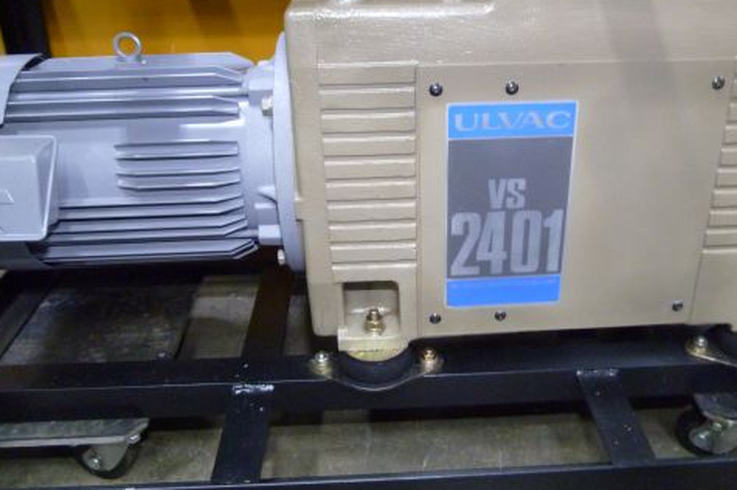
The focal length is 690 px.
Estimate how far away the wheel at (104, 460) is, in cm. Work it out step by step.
Endpoints: (76, 458), (138, 454)
Actual size ≈ 7.7 cm
Size in the image = √((138 − 76)² + (458 − 454)²) = 62 px
Depth = focal length × actual size ÷ size in the image = 690 × 7.7 ÷ 62 = 85.7 cm
